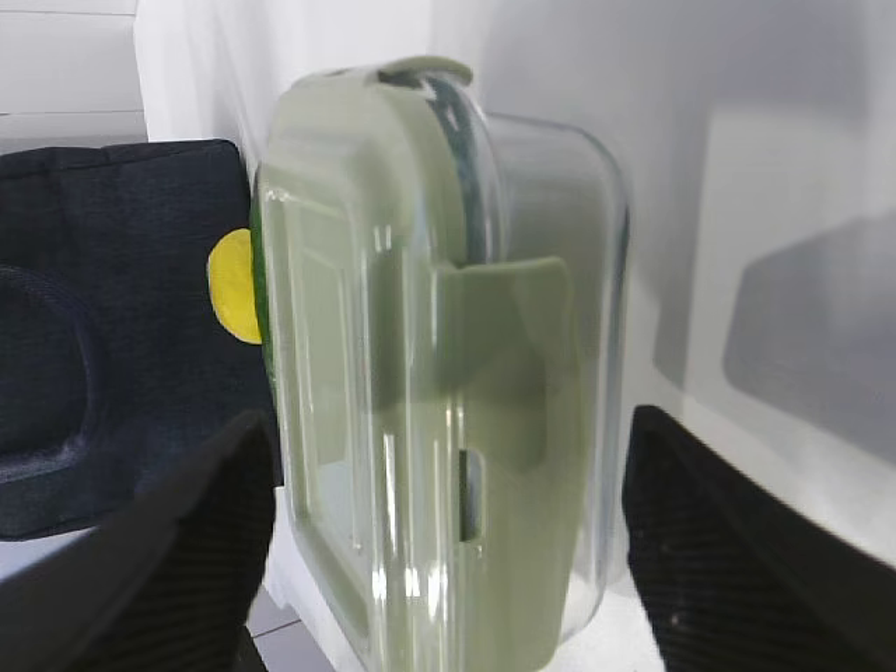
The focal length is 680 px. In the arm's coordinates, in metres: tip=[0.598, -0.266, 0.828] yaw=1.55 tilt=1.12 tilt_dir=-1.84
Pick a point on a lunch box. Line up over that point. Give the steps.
Lunch box: at (422, 392)
Going straight down, the gripper lands at: (444, 455)
Gap right in the picture ≈ 0.001 m
Gap up in the picture ≈ 0.012 m
Picture right, in the arm's axes = (cos(yaw), sin(yaw)) = (cos(1.55), sin(1.55)) = (0.021, 1.000)
Picture up, in the arm's axes = (-sin(yaw), cos(yaw)) = (-1.000, 0.021)
Move = gap right × picture right + gap up × picture up = 0.001 × (0.021, 1.000) + 0.012 × (-1.000, 0.021) = (-0.012, 0.001) m
Goal = tip + move = (0.598, -0.266) + (-0.012, 0.001) = (0.586, -0.265) m
Length of the move = √((-0.012)² + 0.001²) = 0.012 m
Lined up already (within 0.02 m)? 0.012 < 0.02, so yes
